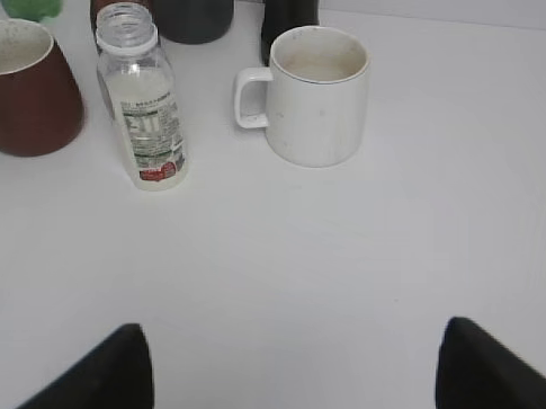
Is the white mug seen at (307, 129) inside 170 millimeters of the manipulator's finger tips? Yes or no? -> No
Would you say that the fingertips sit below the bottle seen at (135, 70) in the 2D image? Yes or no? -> Yes.
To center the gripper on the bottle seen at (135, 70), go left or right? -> To grasp the bottle seen at (135, 70), the jaws have to slide left.
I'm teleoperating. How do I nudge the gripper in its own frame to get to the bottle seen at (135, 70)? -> In the tool frame, the offset from the fingertips to the bottle seen at (135, 70) is 101 millimeters to the left, 29 millimeters up and 283 millimeters forward.
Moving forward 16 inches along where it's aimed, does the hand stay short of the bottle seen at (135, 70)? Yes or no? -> No
